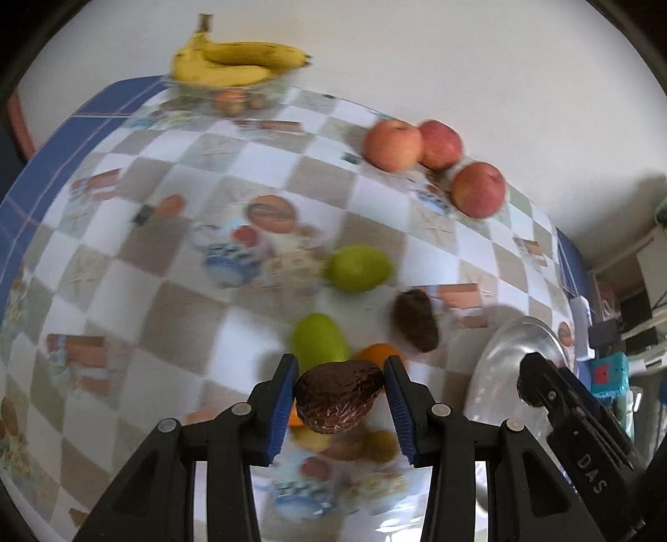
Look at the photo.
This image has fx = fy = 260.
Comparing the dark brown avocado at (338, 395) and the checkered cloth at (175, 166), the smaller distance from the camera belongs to the dark brown avocado.
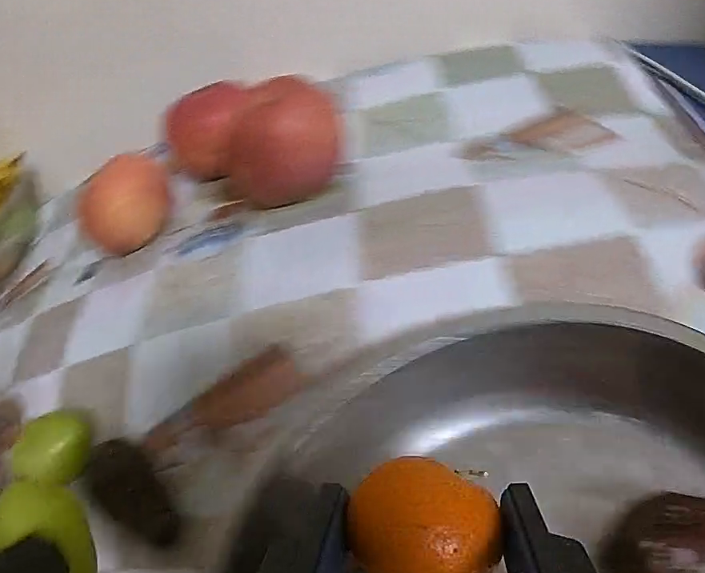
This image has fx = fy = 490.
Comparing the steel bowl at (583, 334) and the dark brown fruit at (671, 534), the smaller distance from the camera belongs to the dark brown fruit.
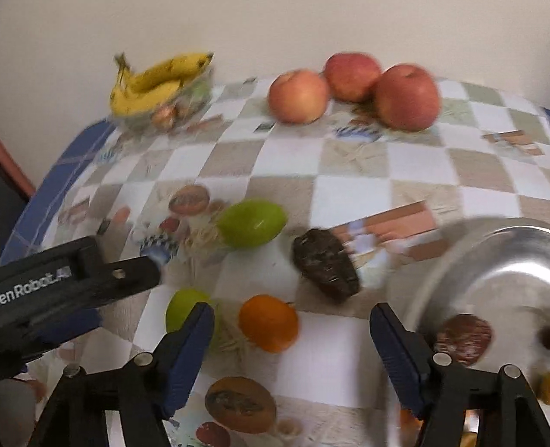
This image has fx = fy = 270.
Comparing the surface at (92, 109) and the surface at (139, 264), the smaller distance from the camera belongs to the surface at (139, 264).
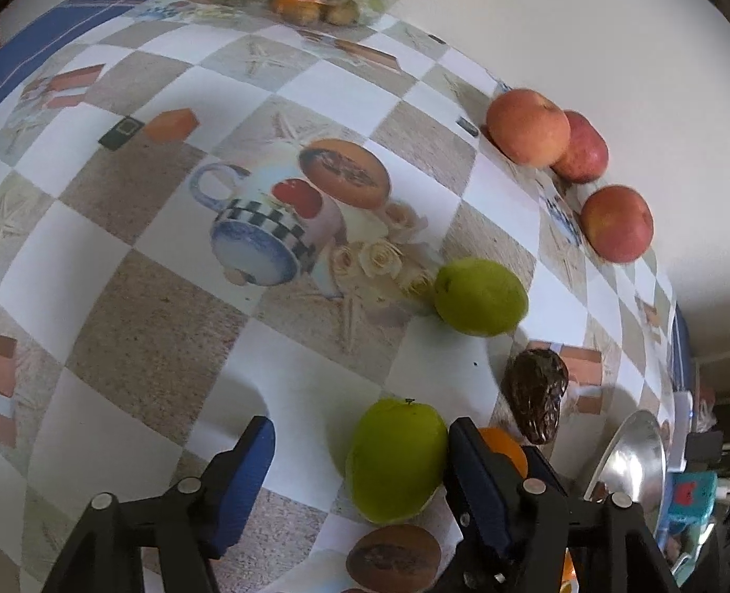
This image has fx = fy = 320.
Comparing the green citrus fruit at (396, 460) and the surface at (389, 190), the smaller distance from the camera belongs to the green citrus fruit at (396, 460).
